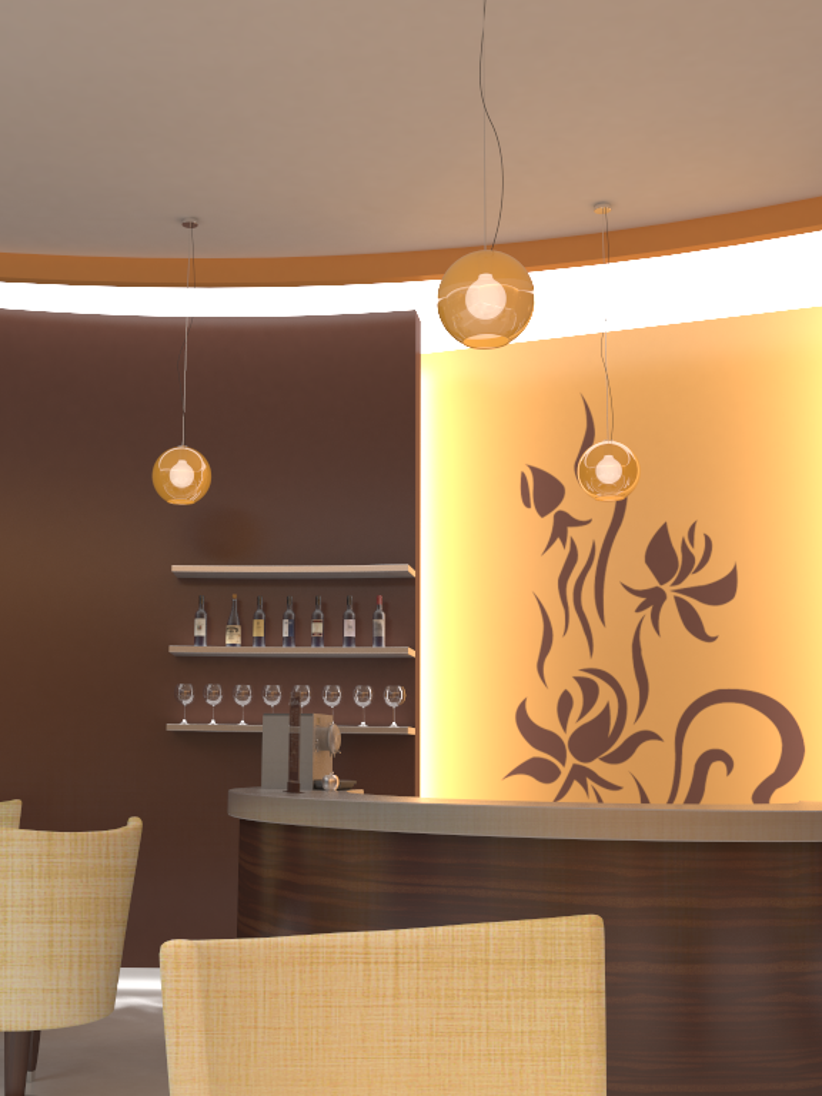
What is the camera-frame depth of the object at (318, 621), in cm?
699.2
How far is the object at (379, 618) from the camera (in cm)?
692.8
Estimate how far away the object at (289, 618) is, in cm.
701.8
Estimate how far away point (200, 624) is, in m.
7.015
